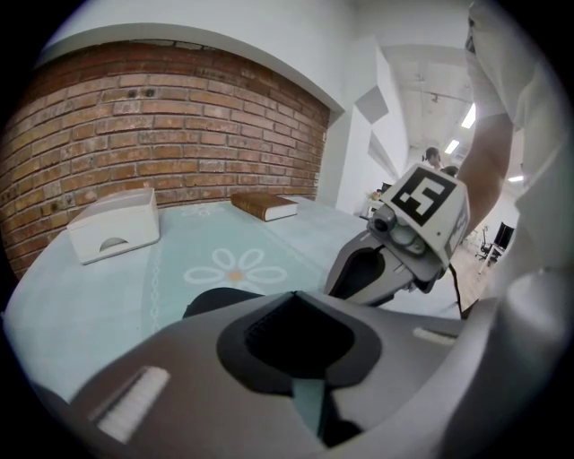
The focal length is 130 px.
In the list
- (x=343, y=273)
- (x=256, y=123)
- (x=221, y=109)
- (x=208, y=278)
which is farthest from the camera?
(x=256, y=123)

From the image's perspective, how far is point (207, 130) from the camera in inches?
17.07

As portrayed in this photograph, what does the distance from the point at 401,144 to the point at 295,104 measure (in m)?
2.508

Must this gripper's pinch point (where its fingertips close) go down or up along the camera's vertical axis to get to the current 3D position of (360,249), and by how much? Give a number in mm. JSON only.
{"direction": "up", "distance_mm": 26}

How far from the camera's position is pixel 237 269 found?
0.209 metres

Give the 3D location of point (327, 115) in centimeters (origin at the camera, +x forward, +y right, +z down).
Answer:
(80.2, 28.9, -83.3)

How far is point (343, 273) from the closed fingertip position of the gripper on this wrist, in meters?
0.080

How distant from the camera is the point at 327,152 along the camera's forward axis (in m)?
0.907

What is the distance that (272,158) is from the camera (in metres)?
0.687

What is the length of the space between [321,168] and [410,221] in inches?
39.14

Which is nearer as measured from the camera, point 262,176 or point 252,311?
point 252,311

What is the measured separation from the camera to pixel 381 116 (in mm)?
811

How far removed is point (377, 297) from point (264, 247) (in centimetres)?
22.0

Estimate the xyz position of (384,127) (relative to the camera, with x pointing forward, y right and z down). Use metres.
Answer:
(1.175, 1.131, -1.190)

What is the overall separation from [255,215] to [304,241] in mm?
191

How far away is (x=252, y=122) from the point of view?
21.10 inches

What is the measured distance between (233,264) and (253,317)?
170 millimetres

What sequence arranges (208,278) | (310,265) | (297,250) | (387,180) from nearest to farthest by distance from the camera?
(208,278)
(310,265)
(297,250)
(387,180)

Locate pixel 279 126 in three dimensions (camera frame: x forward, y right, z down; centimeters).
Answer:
(63.1, -4.9, -55.0)

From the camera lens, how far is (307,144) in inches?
31.66

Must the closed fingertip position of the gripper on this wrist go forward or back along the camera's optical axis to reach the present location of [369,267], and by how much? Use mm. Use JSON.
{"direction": "forward", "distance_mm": 47}

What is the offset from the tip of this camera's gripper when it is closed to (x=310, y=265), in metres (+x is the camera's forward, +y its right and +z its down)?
(0.136, 0.034, 0.017)

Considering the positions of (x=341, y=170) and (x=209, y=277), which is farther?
(x=341, y=170)

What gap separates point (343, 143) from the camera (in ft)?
2.651

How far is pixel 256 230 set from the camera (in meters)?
0.344

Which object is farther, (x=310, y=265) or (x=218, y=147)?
(x=218, y=147)

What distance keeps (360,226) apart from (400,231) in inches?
15.98
